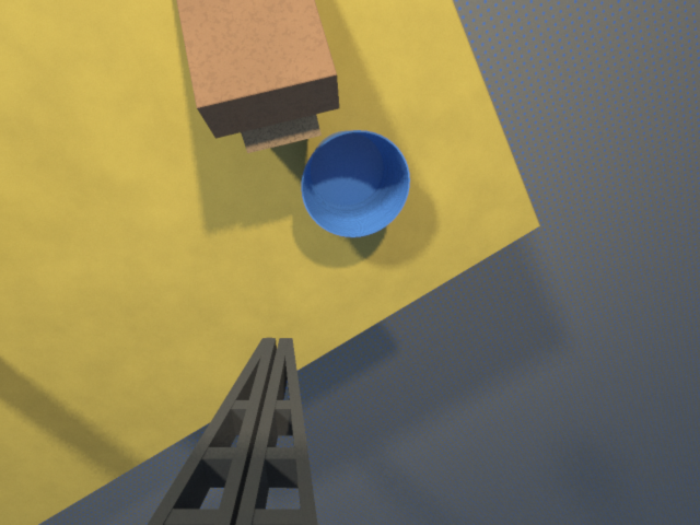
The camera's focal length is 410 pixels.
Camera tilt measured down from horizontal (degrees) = 60
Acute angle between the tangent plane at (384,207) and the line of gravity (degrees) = 11
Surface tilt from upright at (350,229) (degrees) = 11
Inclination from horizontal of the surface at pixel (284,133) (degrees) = 0
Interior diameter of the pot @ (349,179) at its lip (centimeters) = 9.8
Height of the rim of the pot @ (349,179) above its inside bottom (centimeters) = 5.5
